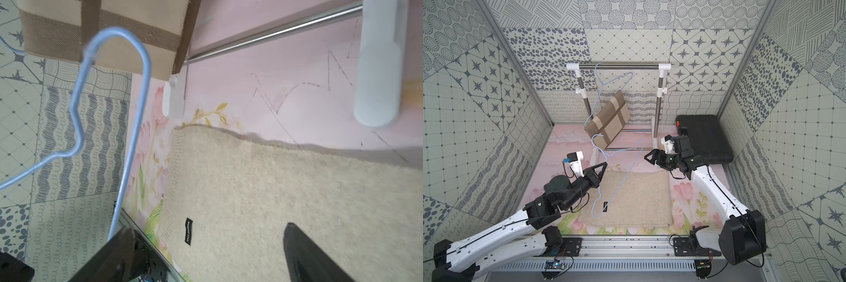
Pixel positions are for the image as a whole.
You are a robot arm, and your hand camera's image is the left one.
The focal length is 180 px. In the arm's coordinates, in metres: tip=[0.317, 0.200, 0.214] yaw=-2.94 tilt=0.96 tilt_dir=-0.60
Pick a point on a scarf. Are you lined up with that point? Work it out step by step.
Scarf: at (287, 197)
Where the gripper would land if lowered vertically: (313, 194)
Gap right in the image: about -0.033 m
Gap up in the image: about -0.008 m
Image right, in the arm's axes = (cos(yaw), sin(yaw)) = (cos(-2.94), sin(-2.94)) = (-0.980, -0.200)
Image up, in the arm's axes = (-sin(yaw), cos(yaw)) = (0.200, -0.980)
Move = gap right * image right + gap up * image up = -0.033 * (-0.980, -0.200) + (-0.008) * (0.200, -0.980) = (0.031, 0.014) m
New position = tip + move = (0.317, 0.200) + (0.031, 0.014) = (0.348, 0.214) m
Length of the move = sqrt(0.031^2 + 0.014^2) = 0.034 m
Lined up (within 0.02 m)? 0.034 >= 0.02, so no
